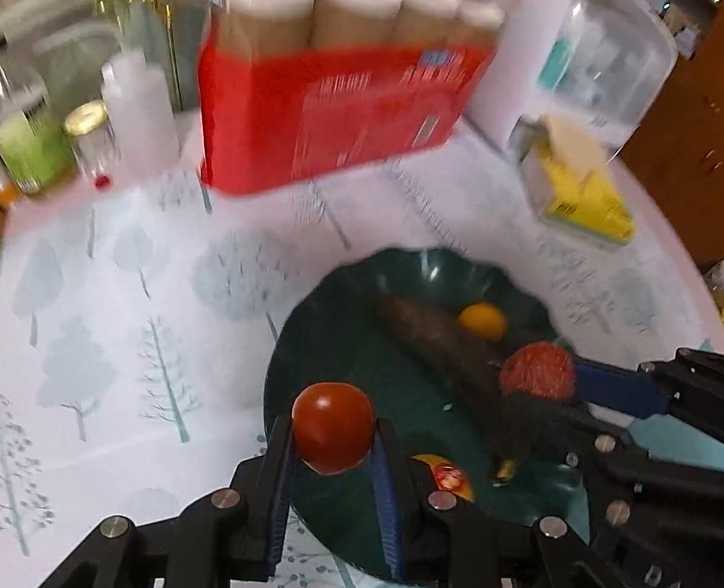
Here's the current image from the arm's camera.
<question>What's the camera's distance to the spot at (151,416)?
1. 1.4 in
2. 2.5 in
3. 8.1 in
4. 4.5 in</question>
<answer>3</answer>
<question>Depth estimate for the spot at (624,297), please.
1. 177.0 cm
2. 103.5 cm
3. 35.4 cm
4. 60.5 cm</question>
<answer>3</answer>
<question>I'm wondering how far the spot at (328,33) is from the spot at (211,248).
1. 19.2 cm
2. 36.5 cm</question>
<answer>1</answer>
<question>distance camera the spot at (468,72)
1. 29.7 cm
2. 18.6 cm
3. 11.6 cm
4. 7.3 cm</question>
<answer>1</answer>
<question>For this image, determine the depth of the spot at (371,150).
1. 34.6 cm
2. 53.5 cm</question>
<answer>1</answer>
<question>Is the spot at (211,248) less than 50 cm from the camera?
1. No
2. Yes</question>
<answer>2</answer>
